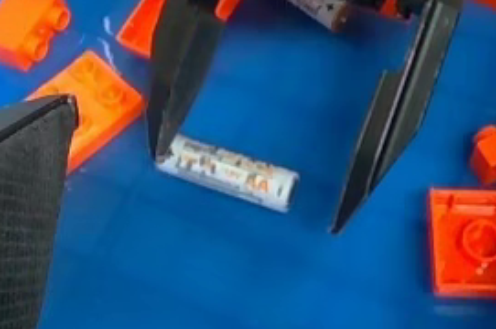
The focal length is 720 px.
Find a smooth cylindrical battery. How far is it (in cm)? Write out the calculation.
Pixel: (227, 167)
Opposite edges: (168, 152), (291, 193)
Size in the image = √((291 - 168)² + (193 - 152)²) = 130 px
True size ≈ 4.4 cm
Distance = focal length × true size / size in the image = 720 × 4.4 / 130 = 24.4 cm
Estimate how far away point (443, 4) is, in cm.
21.1
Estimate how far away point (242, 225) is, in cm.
23.4
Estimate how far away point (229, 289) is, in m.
0.223
